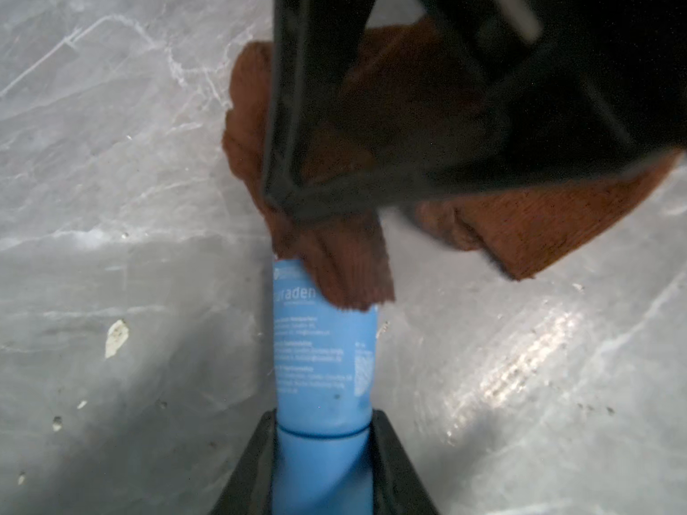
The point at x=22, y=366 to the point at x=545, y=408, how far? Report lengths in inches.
As the crow flies, the point at x=22, y=366 to the point at x=545, y=408 is 7.6 inches.
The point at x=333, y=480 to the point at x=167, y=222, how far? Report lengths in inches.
As the crow flies, the point at x=333, y=480 to the point at x=167, y=222 is 4.2 inches.
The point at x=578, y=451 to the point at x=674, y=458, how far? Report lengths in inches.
As the crow flies, the point at x=578, y=451 to the point at x=674, y=458 is 1.0 inches.
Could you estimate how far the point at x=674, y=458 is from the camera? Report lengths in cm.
Relative to the camera, the point at x=674, y=458 sits at a depth of 9.5 centimeters.
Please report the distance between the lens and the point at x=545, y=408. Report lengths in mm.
The point at x=545, y=408 is at a depth of 99 millimeters.
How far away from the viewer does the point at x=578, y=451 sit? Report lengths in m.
The depth of the point at x=578, y=451 is 0.097 meters.
